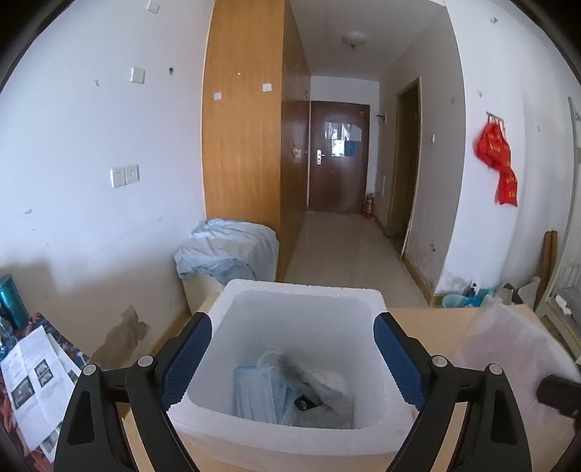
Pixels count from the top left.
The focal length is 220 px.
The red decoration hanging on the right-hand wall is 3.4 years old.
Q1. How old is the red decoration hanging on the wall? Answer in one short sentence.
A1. The red decoration is 3.4 years old.

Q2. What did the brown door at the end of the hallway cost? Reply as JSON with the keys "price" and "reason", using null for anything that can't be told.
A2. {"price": null, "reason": "The photo can't show what the door cost."}

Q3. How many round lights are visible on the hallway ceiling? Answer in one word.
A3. One

Q4. Could you check which is nearer to the camera, pixel column 346, row 199 or the white foam box @ column 301, row 287?
A4. white foam box @ column 301, row 287

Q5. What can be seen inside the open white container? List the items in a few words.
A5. Light blue folded item, crumpled pale item, dark item

Q6. Distance between the crumpled white packet @ column 334, row 385 and the white foam box @ column 301, row 287 please
Give it in cm. A rough figure will do.
A6. 14

